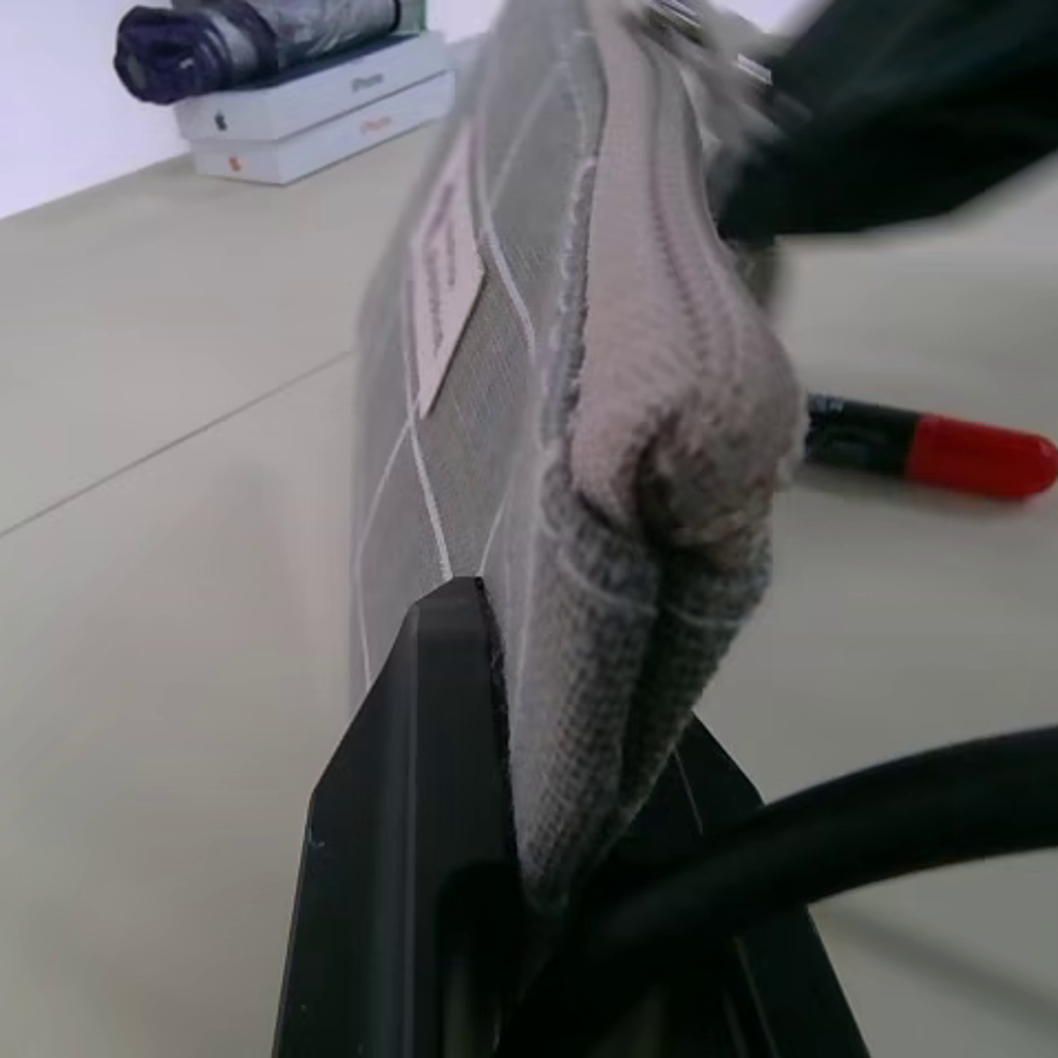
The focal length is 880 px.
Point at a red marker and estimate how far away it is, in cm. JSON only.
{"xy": [928, 447], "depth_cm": 21.8}
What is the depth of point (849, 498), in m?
0.220
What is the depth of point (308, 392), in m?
0.317
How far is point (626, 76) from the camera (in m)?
0.100
